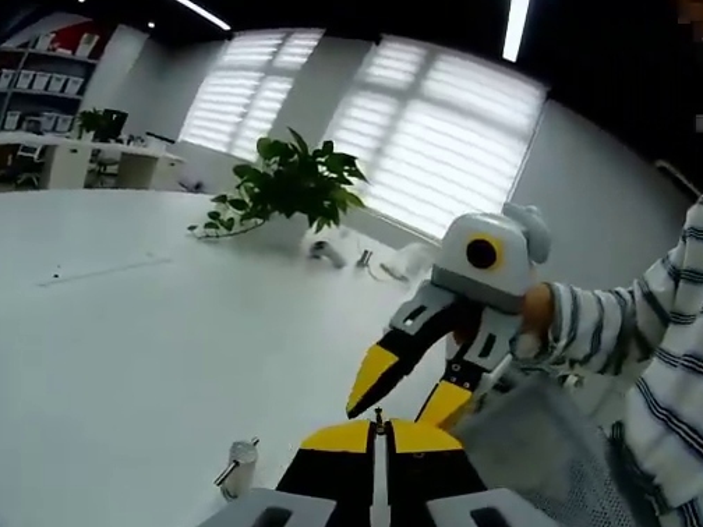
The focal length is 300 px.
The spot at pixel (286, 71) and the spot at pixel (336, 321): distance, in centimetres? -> 333.8 cm
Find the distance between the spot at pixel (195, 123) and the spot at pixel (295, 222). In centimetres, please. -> 366.0 cm
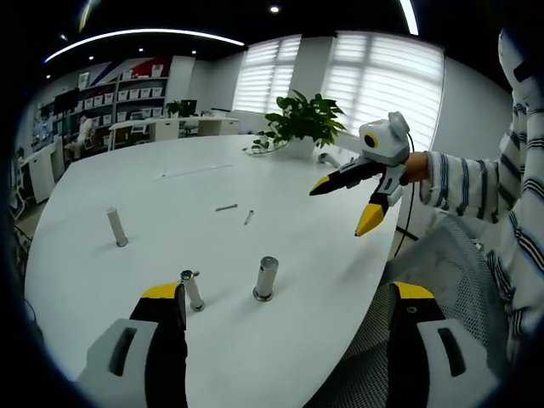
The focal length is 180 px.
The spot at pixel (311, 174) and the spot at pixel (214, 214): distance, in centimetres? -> 47.3 cm
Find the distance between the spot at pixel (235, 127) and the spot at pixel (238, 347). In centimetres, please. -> 353.0 cm
